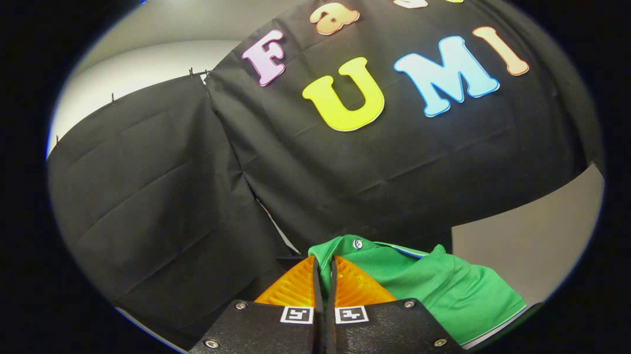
Q1. Tell me: the spot at pixel x=488, y=183 or the spot at pixel x=484, y=111, which is nearer the camera?
A1. The spot at pixel x=484, y=111

Q2. Which one is closer up, the spot at pixel x=373, y=224 or the spot at pixel x=296, y=304?
A2. The spot at pixel x=296, y=304

Q3. Distance between the spot at pixel x=296, y=304 and the spot at pixel x=436, y=208 please
Answer in centimetres.
A3. 82.1 centimetres

Q4. What's the depth of the spot at pixel x=436, y=208 in this frame? Answer in centimetres.
A4. 70.0 centimetres

Q5. How far does the camera sit from the spot at pixel x=331, y=80? Answer in centimetres.
A5. 72.8 centimetres

Q6. I want to know how far the spot at pixel x=350, y=122 is from the camera. Answer in centimetres.
A6. 76.5 centimetres

